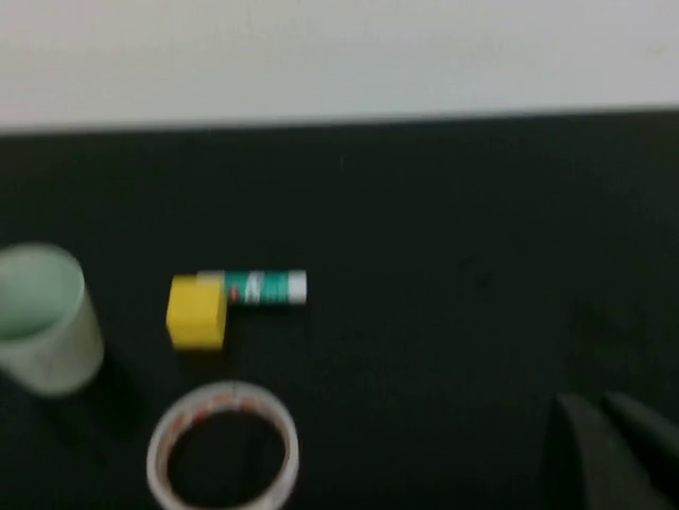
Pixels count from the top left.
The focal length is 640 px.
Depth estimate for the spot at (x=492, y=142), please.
approx. 617 mm
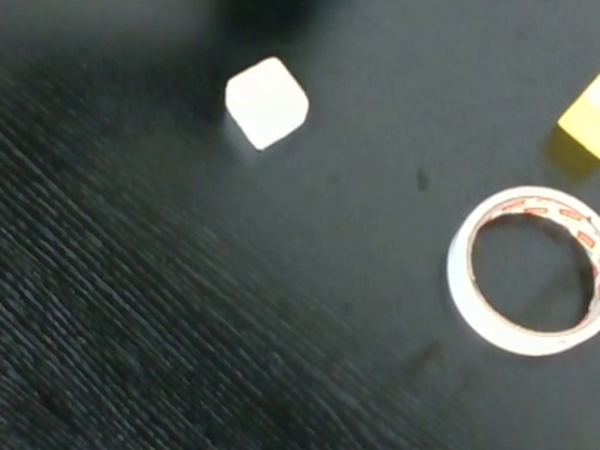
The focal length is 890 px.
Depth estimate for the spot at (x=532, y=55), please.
approx. 564 mm
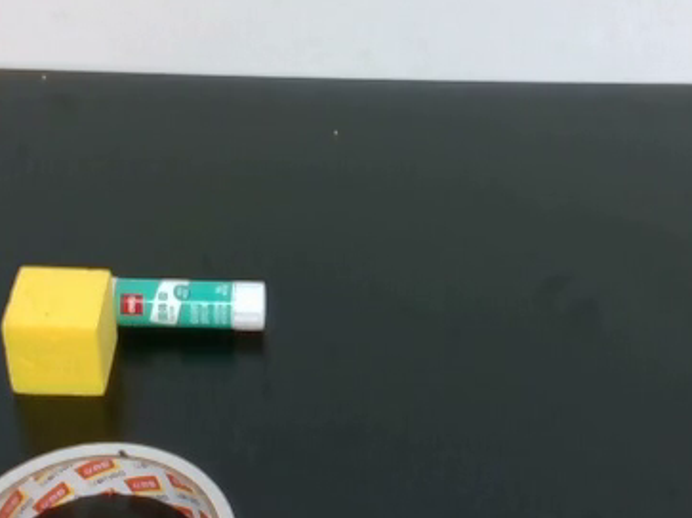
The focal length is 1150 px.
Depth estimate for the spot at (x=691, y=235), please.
approx. 564 mm
